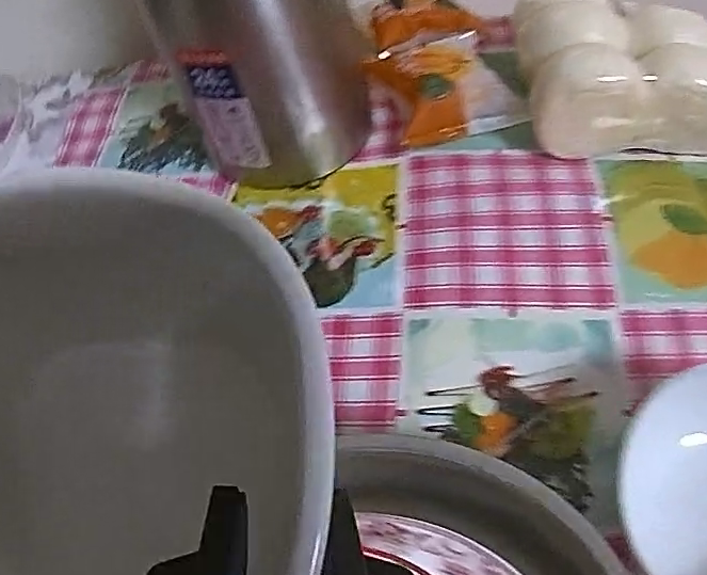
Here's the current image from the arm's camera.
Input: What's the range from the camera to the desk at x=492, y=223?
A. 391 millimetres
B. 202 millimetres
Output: A
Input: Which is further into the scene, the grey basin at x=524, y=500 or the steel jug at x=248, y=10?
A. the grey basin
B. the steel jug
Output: B
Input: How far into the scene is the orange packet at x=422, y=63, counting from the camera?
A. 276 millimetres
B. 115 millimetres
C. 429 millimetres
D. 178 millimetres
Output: C
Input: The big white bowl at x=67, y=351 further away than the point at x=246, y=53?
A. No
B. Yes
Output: A
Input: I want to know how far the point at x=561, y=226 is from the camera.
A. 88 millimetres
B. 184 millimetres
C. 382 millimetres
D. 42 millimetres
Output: C
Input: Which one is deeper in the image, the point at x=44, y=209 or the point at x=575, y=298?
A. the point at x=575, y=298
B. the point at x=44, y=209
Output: A
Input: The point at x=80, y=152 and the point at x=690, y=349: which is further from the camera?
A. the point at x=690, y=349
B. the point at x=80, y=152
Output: B
